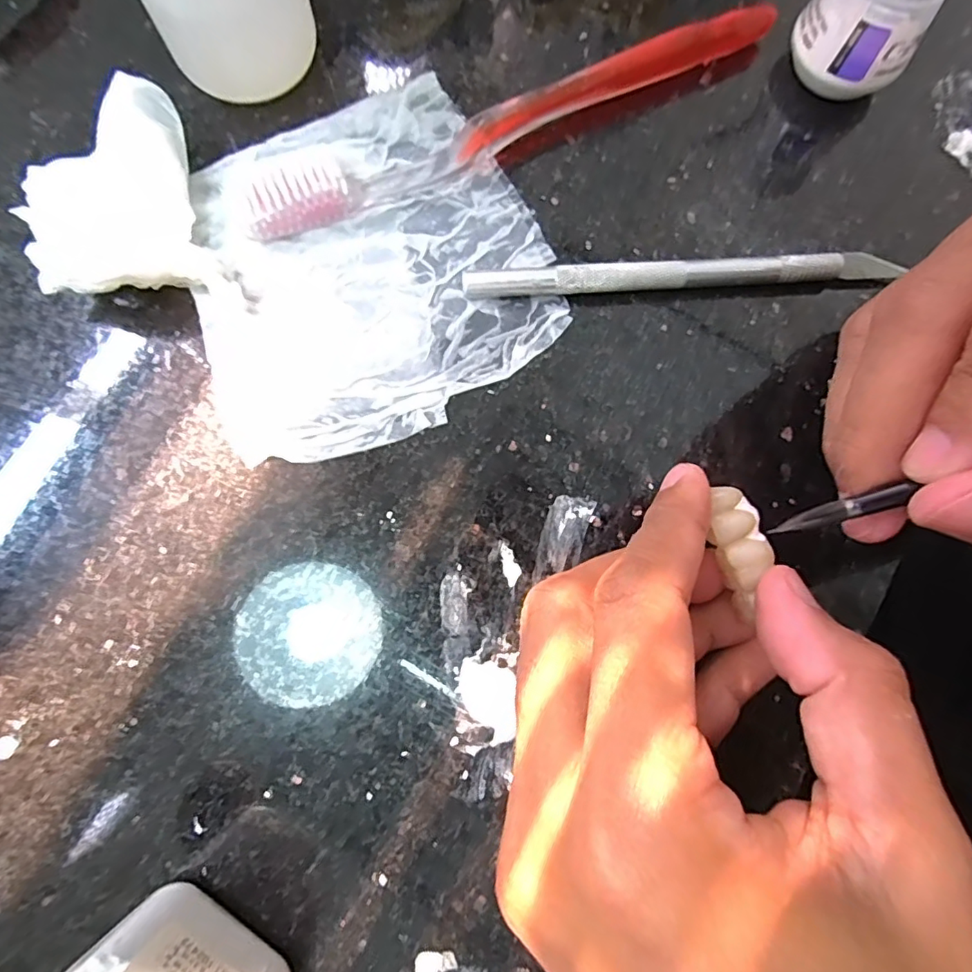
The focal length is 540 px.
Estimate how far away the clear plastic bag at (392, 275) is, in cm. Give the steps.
Opposite edges: (214, 393), (554, 252)
Real span parallel to the image plane: about 11.2 cm
Apparent span = sqrt((554 - 214)^2 + (393 - 252)^2) = 368 px
Distance from the camera = focal length * real span / apparent span = 540 * 11.2 / 368 = 16.4 cm
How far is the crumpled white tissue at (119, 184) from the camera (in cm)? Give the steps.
Opposite edges: (115, 72), (114, 290)
Real span parallel to the image plane: about 6.5 cm
Apparent span = sqrt((115 - 114)^2 + (290 - 72)^2) = 218 px
Distance from the camera = focal length * real span / apparent span = 540 * 6.5 / 218 = 16.1 cm
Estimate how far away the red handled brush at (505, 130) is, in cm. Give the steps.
Opposite edges: (238, 212), (757, 45)
Real span parallel to the image plane: about 17.7 cm
Apparent span = sqrt((757 - 238)^2 + (212 - 45)^2) = 545 px
Distance from the camera = focal length * real span / apparent span = 540 * 17.7 / 545 = 17.5 cm
